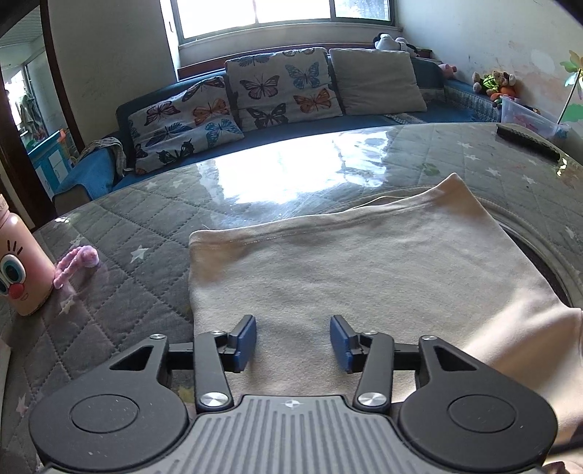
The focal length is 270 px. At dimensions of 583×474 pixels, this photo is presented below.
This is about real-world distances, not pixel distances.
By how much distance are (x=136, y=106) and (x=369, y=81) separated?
144.7 cm

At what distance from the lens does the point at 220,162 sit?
37.1 centimetres

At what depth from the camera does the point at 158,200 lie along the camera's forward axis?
314mm

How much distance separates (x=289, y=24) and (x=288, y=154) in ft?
7.526

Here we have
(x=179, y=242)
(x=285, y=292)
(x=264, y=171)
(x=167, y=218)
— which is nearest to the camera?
(x=285, y=292)

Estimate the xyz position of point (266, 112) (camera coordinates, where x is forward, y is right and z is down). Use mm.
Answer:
(1380, -156, -816)

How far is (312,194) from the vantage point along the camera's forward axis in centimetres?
28.2

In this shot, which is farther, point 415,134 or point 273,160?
point 415,134

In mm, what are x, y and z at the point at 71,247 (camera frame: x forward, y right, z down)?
(276, -304, -12)

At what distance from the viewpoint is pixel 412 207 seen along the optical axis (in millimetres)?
247

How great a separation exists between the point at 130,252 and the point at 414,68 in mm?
2080

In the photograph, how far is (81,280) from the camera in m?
0.227

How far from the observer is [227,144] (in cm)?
128.4

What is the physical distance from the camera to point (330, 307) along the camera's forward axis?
0.181 meters

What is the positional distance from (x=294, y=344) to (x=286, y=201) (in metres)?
0.161

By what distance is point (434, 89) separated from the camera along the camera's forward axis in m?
1.539

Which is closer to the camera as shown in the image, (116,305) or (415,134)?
(116,305)

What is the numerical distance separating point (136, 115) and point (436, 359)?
68.15 inches

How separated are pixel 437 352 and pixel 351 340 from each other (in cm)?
3.9

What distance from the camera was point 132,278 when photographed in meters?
0.222

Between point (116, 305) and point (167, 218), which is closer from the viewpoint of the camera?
point (116, 305)

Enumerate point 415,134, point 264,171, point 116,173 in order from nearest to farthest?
point 264,171
point 415,134
point 116,173

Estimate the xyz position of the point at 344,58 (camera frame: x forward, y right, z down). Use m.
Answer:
(1.334, 0.311, -1.228)
